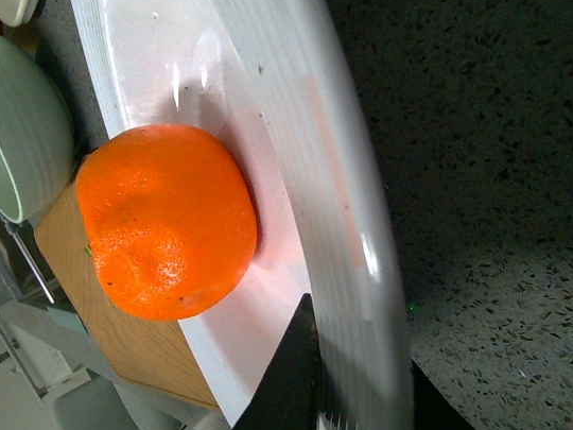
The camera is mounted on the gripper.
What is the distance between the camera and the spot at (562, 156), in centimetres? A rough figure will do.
10 cm.
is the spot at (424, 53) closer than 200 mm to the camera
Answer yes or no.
Yes.
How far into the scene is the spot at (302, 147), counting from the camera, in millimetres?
62 mm.
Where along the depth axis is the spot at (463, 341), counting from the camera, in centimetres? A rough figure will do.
14 cm.
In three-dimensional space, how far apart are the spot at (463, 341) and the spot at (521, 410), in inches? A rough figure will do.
1 in.
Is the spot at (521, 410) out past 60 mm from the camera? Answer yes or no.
Yes.
